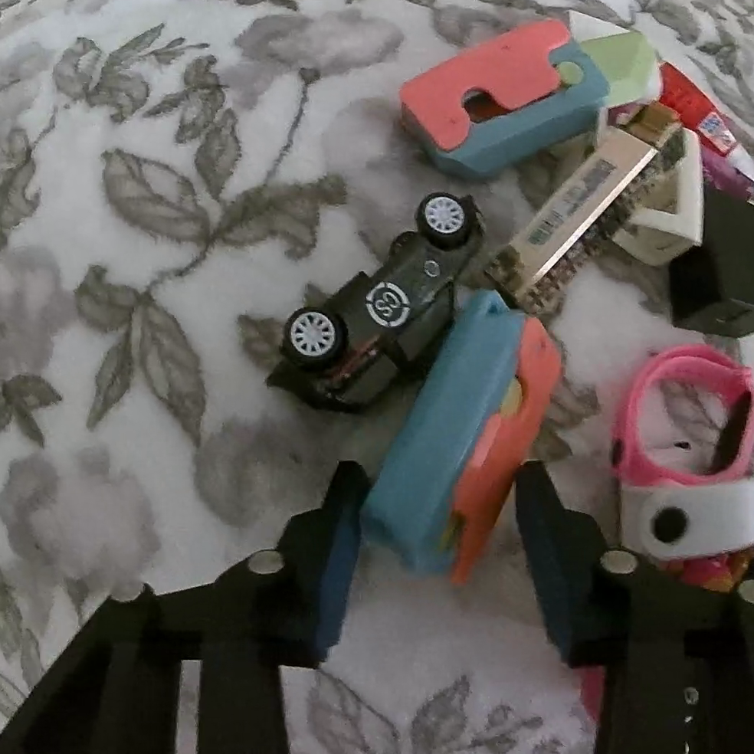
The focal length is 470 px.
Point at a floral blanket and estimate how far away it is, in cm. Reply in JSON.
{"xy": [116, 133], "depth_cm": 13.2}
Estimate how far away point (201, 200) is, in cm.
13.5
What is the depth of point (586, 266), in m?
0.159
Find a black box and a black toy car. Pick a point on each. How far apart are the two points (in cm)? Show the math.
Black box: at (726, 282), depth: about 13.7 cm
Black toy car: at (381, 327), depth: about 11.7 cm
Offset in the image plane: about 11.3 cm
Depth offset = 13.7 - 11.7 = 2.0 cm
Distance = sqrt(offset in the image plane^2 + depth offset^2) = sqrt(11.3^2 + 2.0^2) = 11.5 cm
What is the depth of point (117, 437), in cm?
11.5
